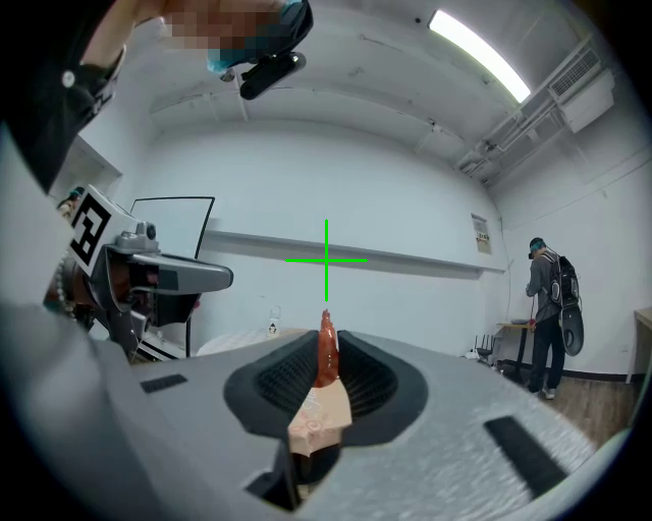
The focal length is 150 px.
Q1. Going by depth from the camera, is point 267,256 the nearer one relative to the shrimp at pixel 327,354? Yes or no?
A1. no

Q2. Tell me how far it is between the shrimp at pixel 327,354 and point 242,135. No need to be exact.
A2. 2.3 m

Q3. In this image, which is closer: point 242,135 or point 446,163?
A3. point 242,135

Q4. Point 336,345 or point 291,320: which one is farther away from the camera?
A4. point 291,320

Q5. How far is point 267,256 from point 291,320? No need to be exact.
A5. 0.6 m

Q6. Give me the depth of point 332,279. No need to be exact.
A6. 1.4 m

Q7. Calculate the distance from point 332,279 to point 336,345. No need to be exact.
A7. 1.3 m

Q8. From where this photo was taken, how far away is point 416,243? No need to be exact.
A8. 1.3 m

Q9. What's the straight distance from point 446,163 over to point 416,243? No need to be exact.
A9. 1.6 m

